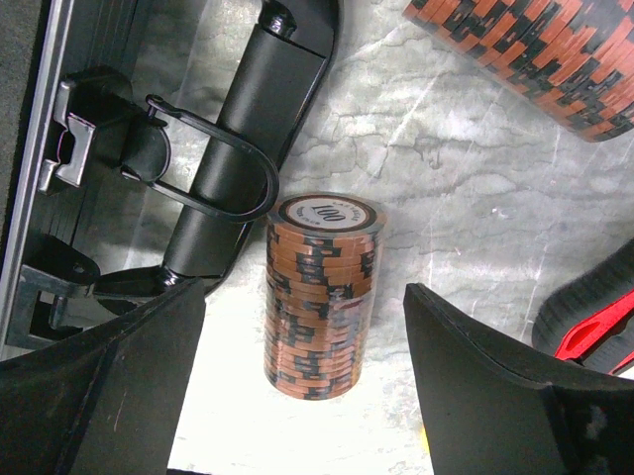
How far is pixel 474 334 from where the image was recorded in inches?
3.73

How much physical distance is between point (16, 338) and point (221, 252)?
7.1 cm

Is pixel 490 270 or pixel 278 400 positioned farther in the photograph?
pixel 278 400

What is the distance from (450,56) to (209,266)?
11.0cm

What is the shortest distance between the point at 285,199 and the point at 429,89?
2.42 inches

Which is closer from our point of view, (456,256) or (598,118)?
(598,118)

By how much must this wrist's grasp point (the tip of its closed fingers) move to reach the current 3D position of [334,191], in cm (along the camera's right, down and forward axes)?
(1.2, -3.5, 1.3)

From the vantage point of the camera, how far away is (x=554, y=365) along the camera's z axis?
0.250 feet

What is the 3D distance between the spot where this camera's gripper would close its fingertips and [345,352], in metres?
0.03

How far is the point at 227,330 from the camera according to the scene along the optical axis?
196mm

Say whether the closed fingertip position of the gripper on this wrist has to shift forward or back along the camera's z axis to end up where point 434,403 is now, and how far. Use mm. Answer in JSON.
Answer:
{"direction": "back", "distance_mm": 40}

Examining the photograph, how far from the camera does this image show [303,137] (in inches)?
6.05

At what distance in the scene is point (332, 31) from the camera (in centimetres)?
12.5

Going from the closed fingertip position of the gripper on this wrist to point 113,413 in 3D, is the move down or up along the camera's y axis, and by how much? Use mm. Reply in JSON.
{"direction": "down", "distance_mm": 17}

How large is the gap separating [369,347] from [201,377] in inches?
3.31

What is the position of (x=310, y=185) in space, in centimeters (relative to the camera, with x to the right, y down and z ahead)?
(-0.2, -2.0, 16.1)

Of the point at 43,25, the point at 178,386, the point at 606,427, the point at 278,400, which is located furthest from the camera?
the point at 278,400

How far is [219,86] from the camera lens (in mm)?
148

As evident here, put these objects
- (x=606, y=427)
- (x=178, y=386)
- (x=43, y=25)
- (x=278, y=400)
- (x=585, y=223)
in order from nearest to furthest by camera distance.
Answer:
(x=606, y=427) < (x=43, y=25) < (x=178, y=386) < (x=585, y=223) < (x=278, y=400)

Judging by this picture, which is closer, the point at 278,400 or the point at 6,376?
the point at 6,376

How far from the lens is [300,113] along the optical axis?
0.14 metres

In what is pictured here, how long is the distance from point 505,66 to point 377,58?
44 millimetres

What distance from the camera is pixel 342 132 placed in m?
0.15

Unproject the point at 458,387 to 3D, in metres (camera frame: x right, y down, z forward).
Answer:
(0.030, 0.032, 0.092)

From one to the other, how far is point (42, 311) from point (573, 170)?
0.19 metres

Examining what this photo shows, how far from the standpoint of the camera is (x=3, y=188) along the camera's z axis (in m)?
0.11

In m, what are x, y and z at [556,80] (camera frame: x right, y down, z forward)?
(0.060, -0.040, 0.107)
